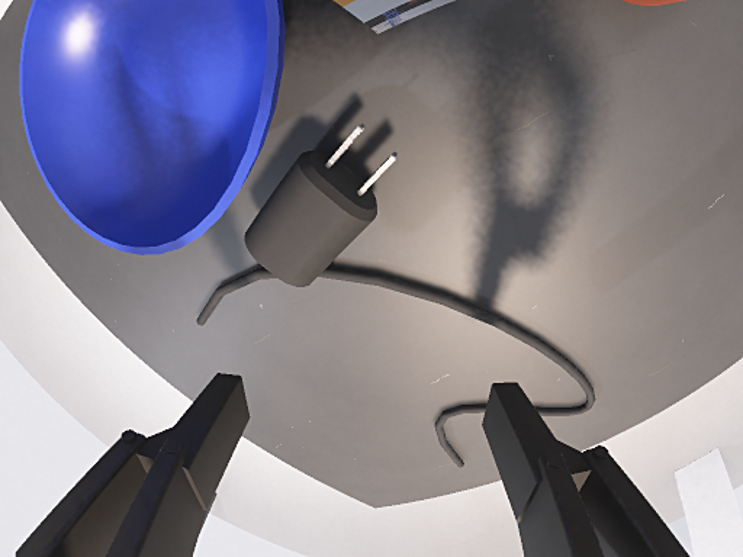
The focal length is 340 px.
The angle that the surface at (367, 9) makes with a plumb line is 0°.
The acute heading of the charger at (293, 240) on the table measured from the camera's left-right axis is 49°.
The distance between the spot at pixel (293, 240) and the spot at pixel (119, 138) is 10 cm.
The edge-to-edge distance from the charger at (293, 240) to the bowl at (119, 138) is 1 cm.
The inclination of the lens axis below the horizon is 55°.
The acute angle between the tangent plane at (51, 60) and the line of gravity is 29°.
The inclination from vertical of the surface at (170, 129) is 90°.
